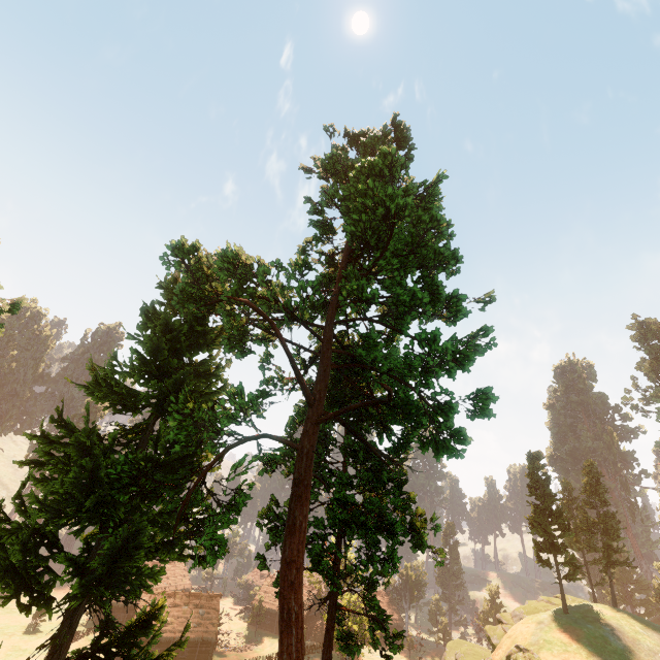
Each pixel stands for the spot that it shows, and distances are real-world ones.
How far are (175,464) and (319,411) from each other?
7549 millimetres

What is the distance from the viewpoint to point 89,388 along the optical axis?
54.8ft

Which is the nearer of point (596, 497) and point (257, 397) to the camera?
point (257, 397)

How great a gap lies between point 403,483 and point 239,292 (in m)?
15.1

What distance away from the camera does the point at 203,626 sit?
5116cm

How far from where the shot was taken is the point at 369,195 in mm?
14359

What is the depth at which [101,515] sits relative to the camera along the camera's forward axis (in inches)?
560

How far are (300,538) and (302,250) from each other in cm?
1751

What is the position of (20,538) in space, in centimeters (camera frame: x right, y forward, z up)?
(-1194, 1272, -805)

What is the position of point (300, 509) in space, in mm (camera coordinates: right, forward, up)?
(-1063, 11938, -6510)

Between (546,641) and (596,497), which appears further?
(596,497)

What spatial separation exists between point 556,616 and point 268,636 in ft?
172

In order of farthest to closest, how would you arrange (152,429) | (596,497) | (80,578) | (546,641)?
(596,497) → (546,641) → (152,429) → (80,578)

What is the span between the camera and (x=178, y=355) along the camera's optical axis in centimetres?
1880

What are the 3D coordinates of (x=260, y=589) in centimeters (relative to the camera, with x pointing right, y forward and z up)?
(-1459, 6919, -5438)

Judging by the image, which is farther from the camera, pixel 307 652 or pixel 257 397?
pixel 307 652

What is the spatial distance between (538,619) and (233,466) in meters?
42.6

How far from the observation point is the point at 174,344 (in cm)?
1800

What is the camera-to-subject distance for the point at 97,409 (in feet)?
262

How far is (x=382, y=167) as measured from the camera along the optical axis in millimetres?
15797

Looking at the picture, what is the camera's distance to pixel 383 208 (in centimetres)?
1364

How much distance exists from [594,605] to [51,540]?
173 ft

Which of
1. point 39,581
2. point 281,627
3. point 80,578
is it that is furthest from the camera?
point 39,581
